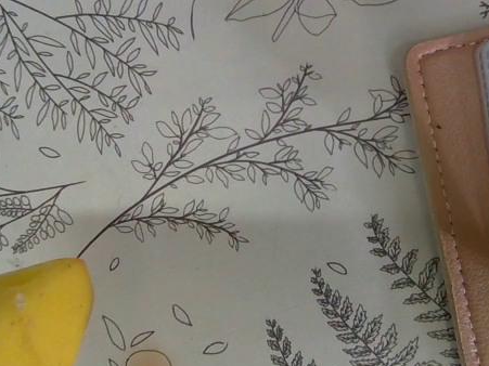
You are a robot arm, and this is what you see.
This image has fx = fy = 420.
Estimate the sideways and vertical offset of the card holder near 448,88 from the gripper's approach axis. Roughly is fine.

3 centimeters right, then 4 centimeters up

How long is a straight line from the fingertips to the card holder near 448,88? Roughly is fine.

about 5 centimeters

